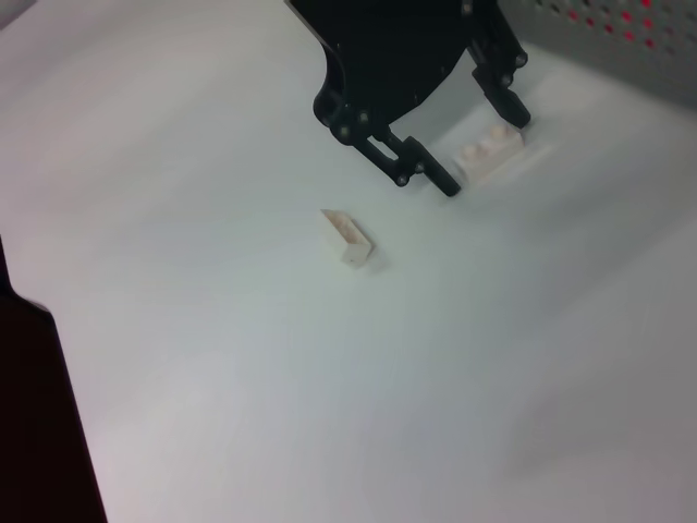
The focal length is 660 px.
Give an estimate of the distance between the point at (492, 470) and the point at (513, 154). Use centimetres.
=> 15.1 cm
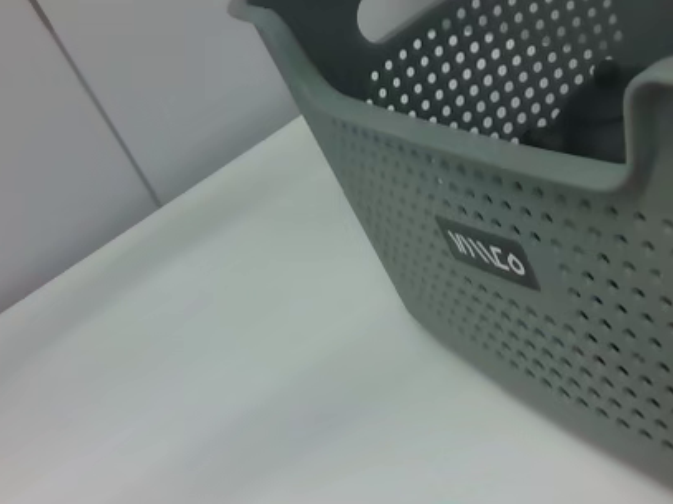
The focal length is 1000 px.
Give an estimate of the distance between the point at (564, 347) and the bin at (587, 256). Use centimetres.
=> 6.3 cm
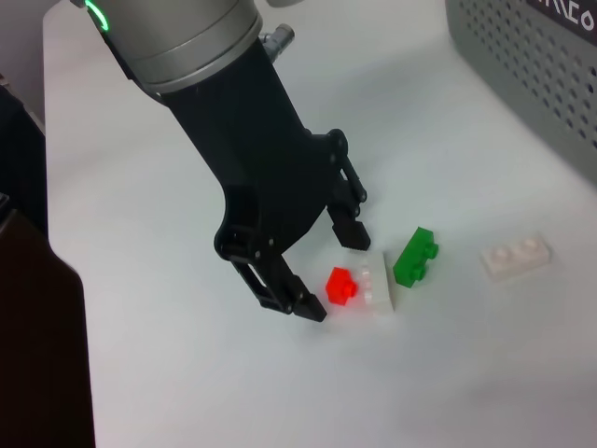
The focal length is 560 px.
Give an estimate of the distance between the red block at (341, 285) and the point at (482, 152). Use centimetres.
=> 13.0 cm
